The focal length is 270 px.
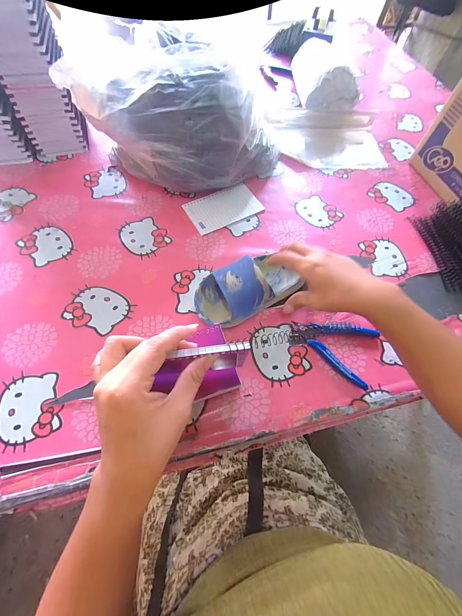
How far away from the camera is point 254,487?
1.183 feet

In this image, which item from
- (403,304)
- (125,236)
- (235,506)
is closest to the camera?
(403,304)

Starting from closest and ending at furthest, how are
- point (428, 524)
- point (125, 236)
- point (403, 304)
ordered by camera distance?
point (403, 304)
point (125, 236)
point (428, 524)

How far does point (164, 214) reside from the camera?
48.3 centimetres

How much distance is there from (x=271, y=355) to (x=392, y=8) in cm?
224.0

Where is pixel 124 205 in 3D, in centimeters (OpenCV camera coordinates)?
(-19.4, -18.6, 49.1)

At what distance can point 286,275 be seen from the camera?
419mm

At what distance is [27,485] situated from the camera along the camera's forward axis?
293 millimetres

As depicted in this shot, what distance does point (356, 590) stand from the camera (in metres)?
0.17

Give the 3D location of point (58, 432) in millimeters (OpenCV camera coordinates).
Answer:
(-202, 146, 315)

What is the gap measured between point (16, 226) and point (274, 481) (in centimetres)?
58.8

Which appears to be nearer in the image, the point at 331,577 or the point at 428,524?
the point at 331,577

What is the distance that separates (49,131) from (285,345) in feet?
1.92

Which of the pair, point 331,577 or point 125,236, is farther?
point 125,236

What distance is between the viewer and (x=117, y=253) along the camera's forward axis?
440 millimetres

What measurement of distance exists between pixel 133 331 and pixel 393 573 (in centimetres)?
34.7

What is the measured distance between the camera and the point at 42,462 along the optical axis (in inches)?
11.92

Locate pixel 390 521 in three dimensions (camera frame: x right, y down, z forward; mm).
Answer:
(578, 774, 976)

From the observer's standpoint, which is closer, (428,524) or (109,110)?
(109,110)

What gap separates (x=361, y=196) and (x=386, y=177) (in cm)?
9.9

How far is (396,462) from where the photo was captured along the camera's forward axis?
3.520 ft

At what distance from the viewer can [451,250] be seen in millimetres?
448

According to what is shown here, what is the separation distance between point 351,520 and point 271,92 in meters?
0.95
